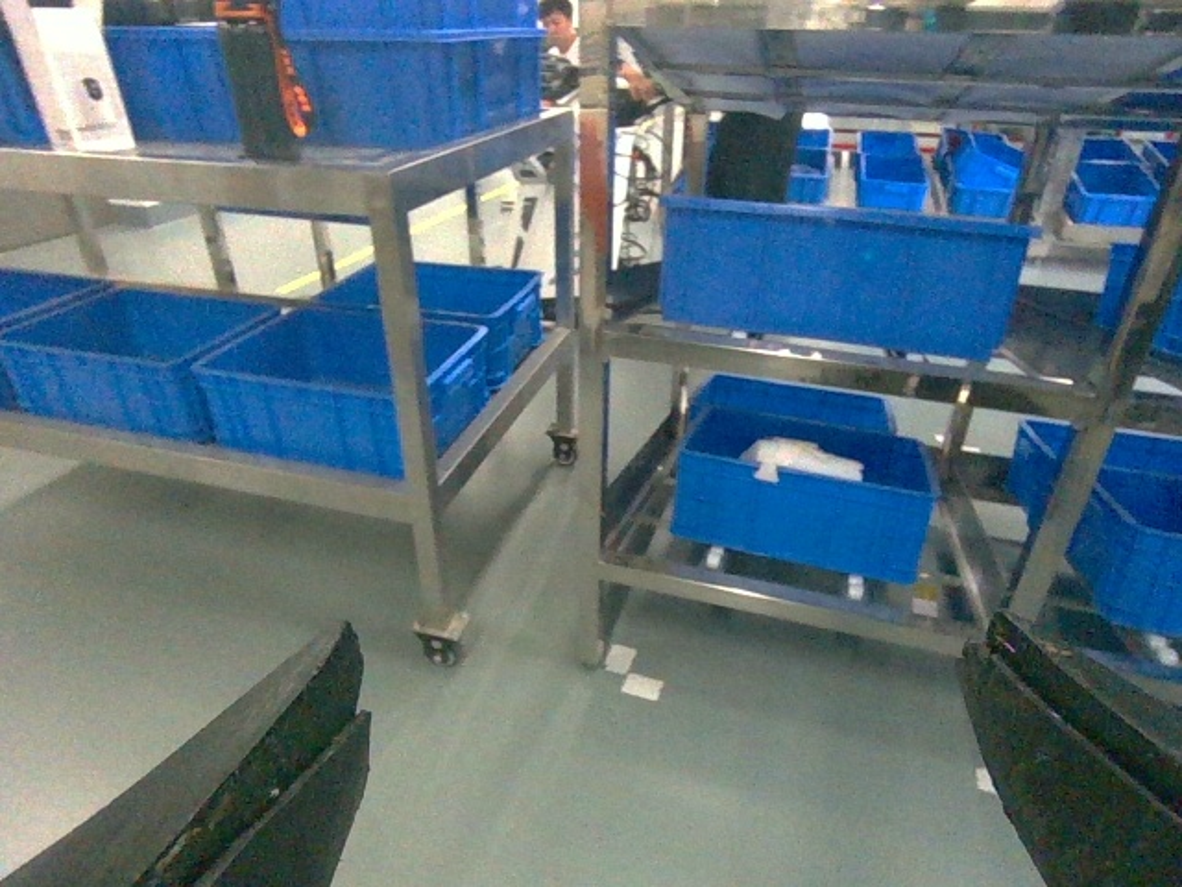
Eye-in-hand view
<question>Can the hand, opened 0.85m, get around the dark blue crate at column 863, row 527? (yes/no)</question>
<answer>Yes.</answer>
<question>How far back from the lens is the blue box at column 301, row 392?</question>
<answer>Approximately 1.24m.</answer>
